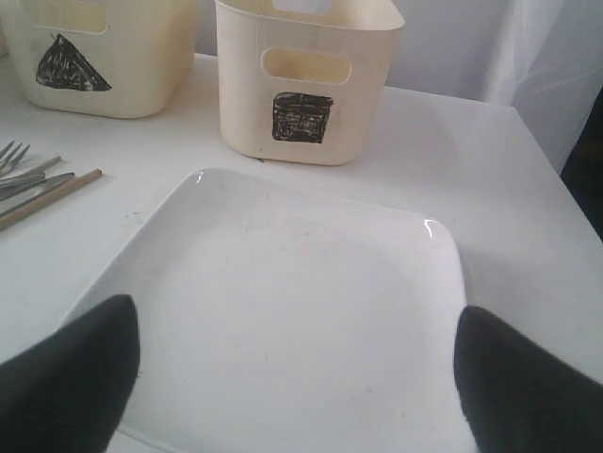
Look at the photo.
The distance from the camera to the spot at <153, 342> is 295 mm.
Taking depth into account, the spot at <81, 34> and the spot at <432, 216> are 375 mm apart.
The distance of the spot at <153, 342> from the spot at <237, 58> is about 250 mm.
The spot at <237, 58> appears at a camera distance of 413 mm.
From the viewpoint of this photo, the spot at <232, 257> is 362 mm away.
